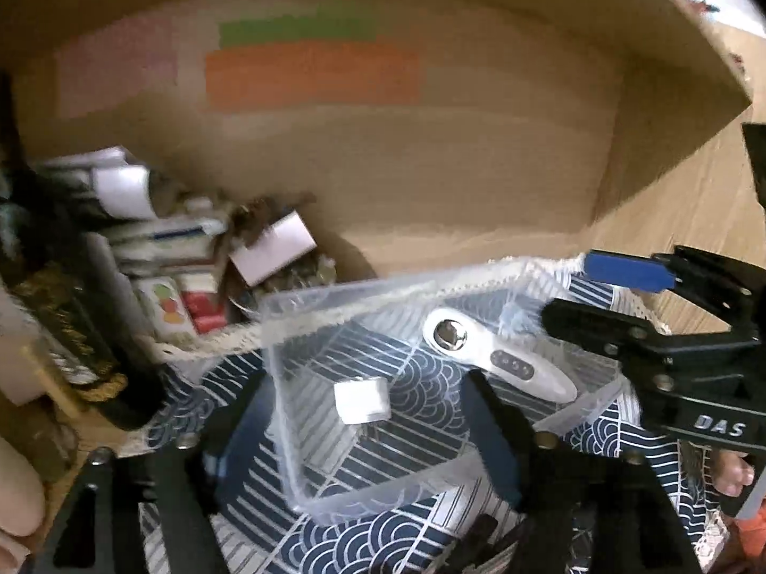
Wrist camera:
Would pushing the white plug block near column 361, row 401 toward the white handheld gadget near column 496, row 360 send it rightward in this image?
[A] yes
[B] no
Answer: A
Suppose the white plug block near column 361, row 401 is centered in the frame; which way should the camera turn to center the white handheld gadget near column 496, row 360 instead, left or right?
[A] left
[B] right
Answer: B
